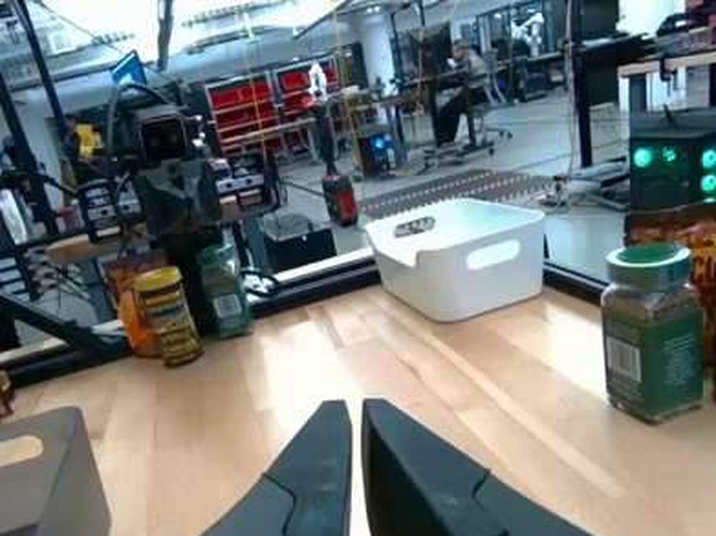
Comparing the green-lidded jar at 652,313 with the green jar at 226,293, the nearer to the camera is the green-lidded jar.
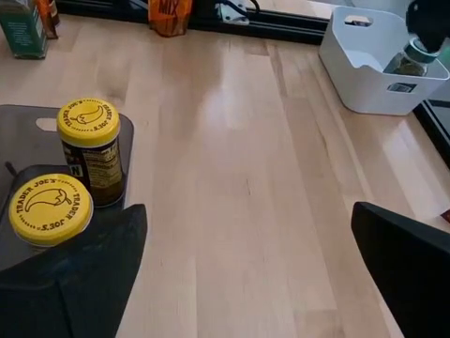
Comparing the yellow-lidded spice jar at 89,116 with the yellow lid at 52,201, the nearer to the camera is the yellow lid.
